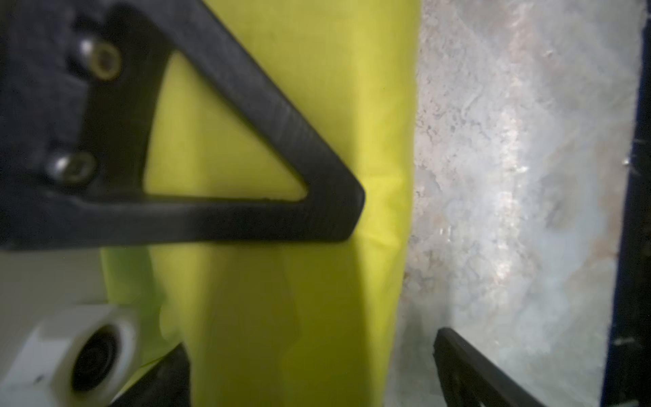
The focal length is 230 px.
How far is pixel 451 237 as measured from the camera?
0.367 ft

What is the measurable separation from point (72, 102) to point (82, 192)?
1.7 centimetres

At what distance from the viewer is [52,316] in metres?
0.071

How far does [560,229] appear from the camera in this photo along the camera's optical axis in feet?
0.320

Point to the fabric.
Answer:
(300, 299)

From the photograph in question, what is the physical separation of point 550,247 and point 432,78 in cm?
8.7

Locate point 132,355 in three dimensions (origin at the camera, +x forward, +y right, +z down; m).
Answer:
(0.091, -0.076, 0.056)

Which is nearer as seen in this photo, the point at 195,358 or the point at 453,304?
the point at 195,358

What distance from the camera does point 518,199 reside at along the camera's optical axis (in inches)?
3.98

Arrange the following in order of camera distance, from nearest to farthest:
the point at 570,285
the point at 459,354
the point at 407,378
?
1. the point at 459,354
2. the point at 570,285
3. the point at 407,378

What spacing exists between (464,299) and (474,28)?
0.381 ft

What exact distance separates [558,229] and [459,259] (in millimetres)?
40

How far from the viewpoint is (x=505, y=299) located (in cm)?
10.7

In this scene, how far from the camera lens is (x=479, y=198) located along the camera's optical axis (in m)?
0.106

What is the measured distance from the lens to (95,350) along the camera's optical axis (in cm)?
8.0

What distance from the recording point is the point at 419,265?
119mm

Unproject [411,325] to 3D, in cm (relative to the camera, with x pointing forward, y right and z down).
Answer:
(12.2, 4.8, 5.9)

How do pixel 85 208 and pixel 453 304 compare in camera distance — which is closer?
pixel 85 208
